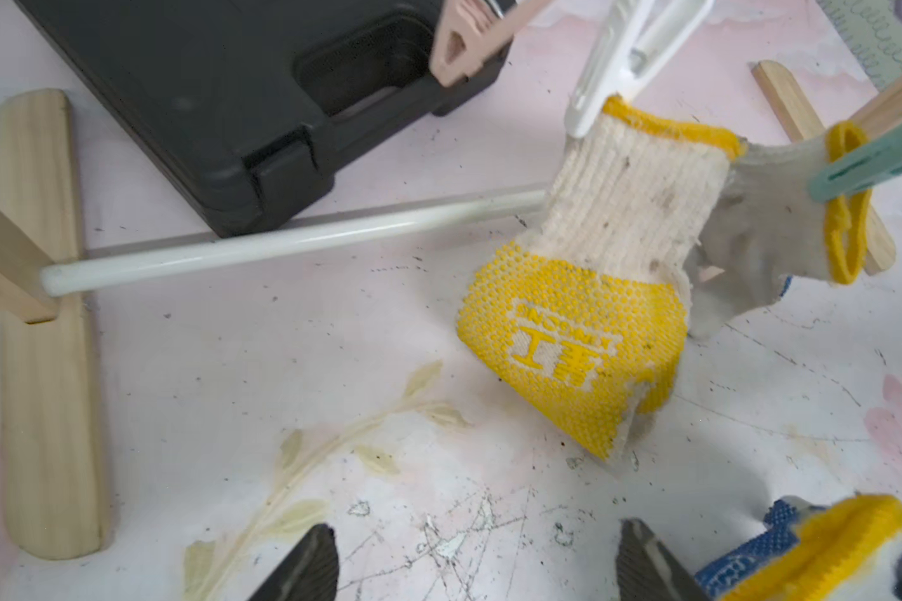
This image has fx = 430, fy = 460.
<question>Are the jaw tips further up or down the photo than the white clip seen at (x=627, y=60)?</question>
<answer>The jaw tips are further down in the photo.</answer>
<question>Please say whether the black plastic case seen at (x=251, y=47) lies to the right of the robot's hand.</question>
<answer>No.</answer>
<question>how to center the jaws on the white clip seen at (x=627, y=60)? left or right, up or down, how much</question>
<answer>5.4 cm right and 9.2 cm up should do it.</answer>
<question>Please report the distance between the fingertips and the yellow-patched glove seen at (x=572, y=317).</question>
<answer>It measures 12.5 cm.</answer>
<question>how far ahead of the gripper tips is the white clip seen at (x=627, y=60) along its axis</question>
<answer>Approximately 11.1 cm.</answer>
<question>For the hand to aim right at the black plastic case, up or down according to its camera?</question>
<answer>Move up in the image.</answer>
